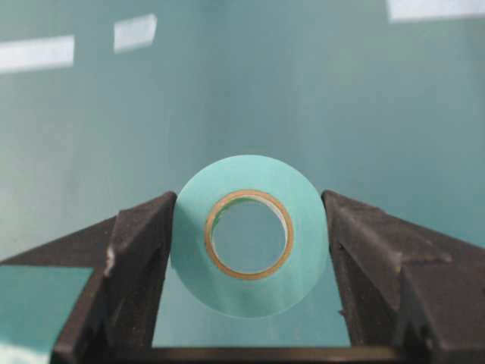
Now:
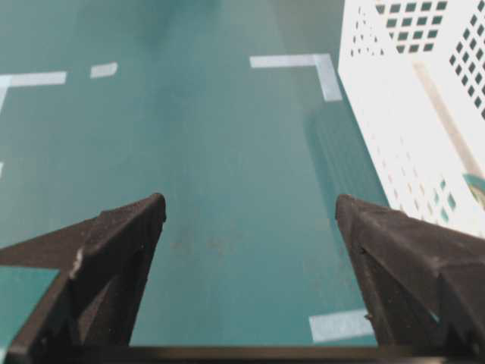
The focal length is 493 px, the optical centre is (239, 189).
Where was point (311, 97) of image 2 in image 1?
out of view
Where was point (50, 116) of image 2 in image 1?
[56, 137]
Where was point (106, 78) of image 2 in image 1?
[140, 53]
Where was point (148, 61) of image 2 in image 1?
[208, 14]
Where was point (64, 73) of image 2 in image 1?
[70, 45]
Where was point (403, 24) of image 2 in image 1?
out of view
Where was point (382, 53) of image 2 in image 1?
out of view
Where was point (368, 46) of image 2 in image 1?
out of view
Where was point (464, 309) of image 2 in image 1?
on the gripper
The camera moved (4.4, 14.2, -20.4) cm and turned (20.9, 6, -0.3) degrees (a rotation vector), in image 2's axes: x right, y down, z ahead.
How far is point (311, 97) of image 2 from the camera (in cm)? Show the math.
Same point in image 1: out of view, so can't triangulate
Estimated depth ≈ 49.4 cm
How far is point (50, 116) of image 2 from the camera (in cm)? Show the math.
Same point in image 1: (56, 137)
Lens distortion: small
Without the rotation = (56, 137) rotated by (-20.9, -6, 0.3) degrees = (-12, 321)
Parallax in y = 321 - 116 = 205 px
Pixels from centre = 321 - 189 = 132 px
Depth = (focal length * move down - pixels from centre * move ahead) / parallax = (493 * 14.2 - 132 * (-20.4)) / 205 = (7000.6 - (-2692.8)) / 205 = 9693.4 / 205 = 47.3 cm
